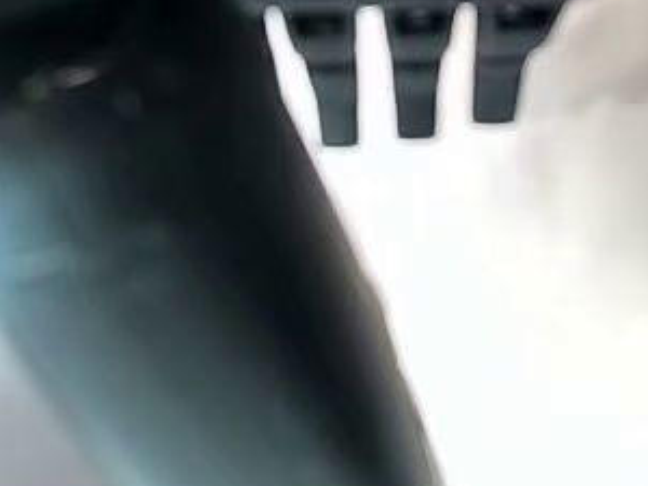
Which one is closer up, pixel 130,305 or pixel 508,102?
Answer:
pixel 130,305
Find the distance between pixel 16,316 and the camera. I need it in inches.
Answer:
2.6 inches
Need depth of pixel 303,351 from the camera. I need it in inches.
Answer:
2.7 inches
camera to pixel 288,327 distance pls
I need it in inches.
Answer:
2.6 inches
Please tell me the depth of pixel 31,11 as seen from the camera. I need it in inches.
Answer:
2.1 inches
